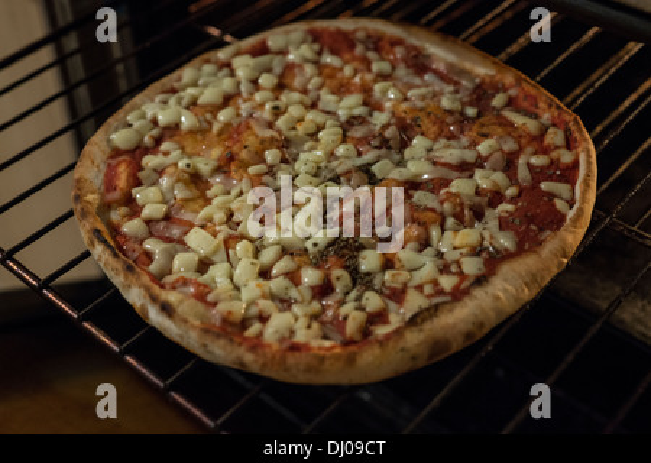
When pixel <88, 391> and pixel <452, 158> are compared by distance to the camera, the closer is pixel <452, 158>.
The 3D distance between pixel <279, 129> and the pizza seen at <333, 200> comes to 68 mm.
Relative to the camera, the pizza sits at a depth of 589 mm.
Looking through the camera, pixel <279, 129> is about 633 mm away.
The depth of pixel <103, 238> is 569 mm.
